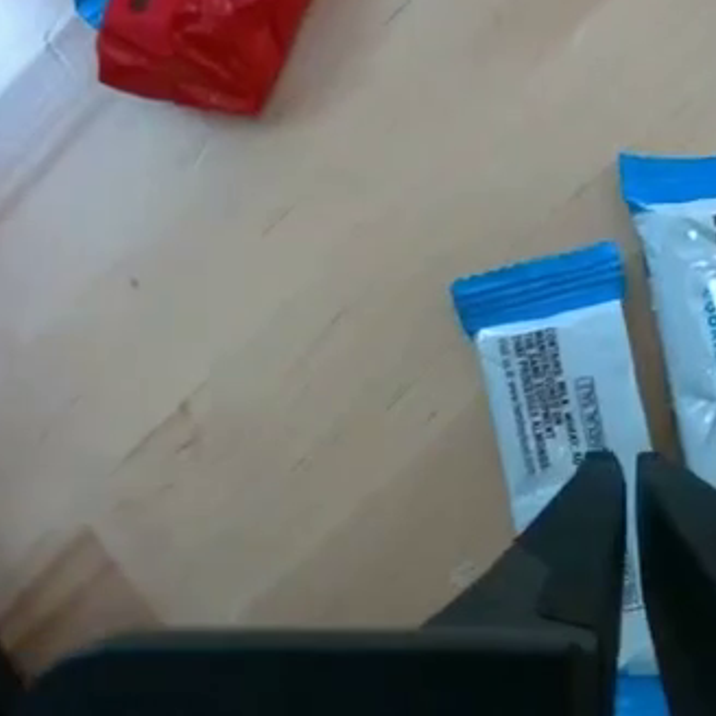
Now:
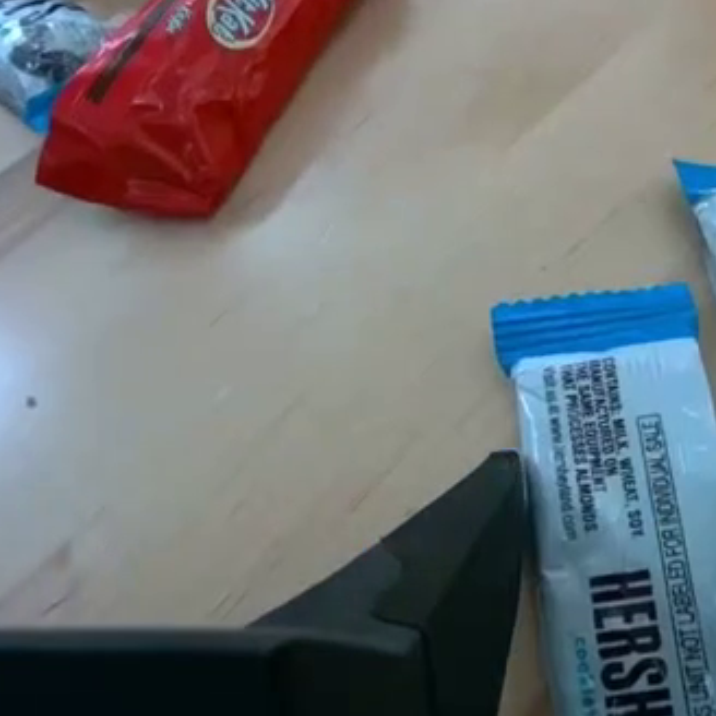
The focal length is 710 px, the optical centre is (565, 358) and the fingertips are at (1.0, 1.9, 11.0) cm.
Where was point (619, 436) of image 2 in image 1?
[562, 394]
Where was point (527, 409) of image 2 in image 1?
[489, 371]
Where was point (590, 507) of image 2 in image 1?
[543, 451]
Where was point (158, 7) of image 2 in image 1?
out of view
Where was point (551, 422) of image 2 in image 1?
[508, 385]
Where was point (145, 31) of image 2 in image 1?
out of view
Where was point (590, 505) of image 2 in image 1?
[543, 449]
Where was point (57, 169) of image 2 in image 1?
[115, 70]
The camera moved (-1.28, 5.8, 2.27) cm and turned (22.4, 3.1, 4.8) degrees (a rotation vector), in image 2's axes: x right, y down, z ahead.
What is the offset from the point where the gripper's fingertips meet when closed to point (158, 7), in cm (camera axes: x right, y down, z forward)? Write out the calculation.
Same point in image 1: out of view, so can't triangulate
Depth by eye ≈ 13.9 cm
Right of the camera ≈ -8.1 cm
Down from the camera ≈ -7.0 cm
From the fingertips = (right, down, depth) - fingertips = (-8.1, -7.0, 13.9) - (1.0, 1.9, 11.0) = (-9.1, -8.9, 2.9) cm
Would closing now pinch that exact spot? no
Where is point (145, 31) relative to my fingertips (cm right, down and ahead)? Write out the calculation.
Same point in image 1: out of view, so can't triangulate
Depth by eye ≈ 13.6 cm
Right of the camera ≈ -8.2 cm
Down from the camera ≈ -6.3 cm
From the fingertips = (right, down, depth) - fingertips = (-8.2, -6.3, 13.6) - (1.0, 1.9, 11.0) = (-9.2, -8.2, 2.6) cm
Would closing now pinch that exact spot? no
